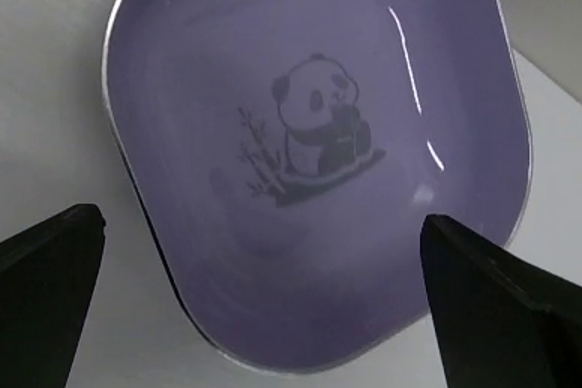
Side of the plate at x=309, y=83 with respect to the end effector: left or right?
Right
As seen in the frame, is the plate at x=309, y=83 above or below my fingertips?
Above
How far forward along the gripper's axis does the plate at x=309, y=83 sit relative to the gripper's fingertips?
7.4cm
